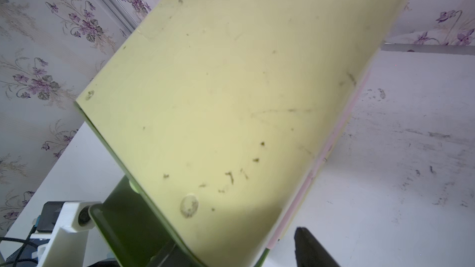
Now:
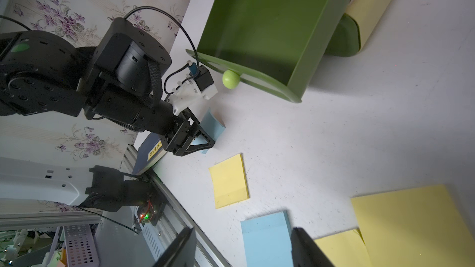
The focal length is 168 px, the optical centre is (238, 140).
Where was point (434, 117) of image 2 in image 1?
out of view
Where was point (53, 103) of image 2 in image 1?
moved
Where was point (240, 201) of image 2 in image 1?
out of view
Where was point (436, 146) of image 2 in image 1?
out of view
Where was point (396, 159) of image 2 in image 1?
out of view
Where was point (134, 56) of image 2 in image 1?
out of view
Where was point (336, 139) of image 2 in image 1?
out of view
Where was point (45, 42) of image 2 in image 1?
moved
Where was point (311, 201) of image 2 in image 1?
out of view
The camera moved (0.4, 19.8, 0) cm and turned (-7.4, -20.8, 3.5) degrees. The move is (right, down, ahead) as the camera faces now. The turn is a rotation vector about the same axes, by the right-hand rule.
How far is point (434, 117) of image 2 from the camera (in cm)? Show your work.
Match in image 1: out of view, so can't triangulate
Depth by eye ≈ 17.1 cm
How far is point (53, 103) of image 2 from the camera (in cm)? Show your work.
Match in image 1: it moved, so can't triangulate
Depth by eye ≈ 20.0 cm
